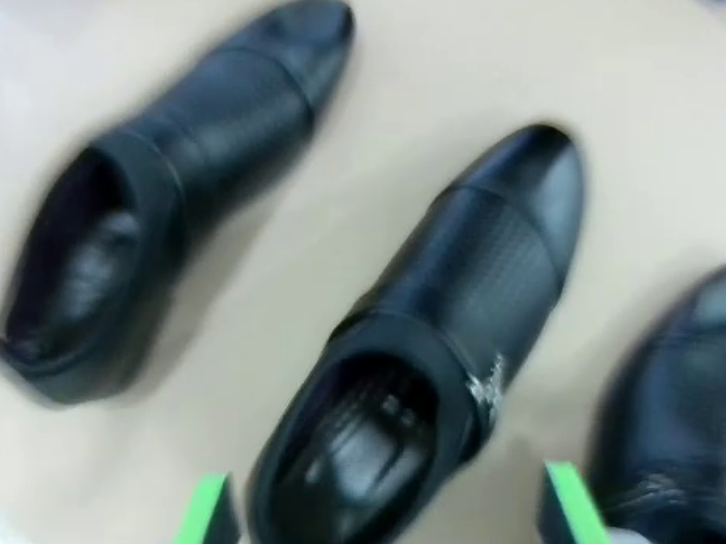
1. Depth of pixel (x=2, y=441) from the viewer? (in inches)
The camera is 11.5 in from pixel (x=2, y=441).
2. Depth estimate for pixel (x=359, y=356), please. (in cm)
Its depth is about 21.1 cm.
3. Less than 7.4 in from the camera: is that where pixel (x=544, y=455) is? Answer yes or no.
No
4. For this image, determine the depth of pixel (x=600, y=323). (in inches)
About 12.0 in from the camera.
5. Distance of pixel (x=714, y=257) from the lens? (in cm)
Roughly 31.2 cm.
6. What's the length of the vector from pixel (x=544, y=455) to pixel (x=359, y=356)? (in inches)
The distance is about 5.8 in.
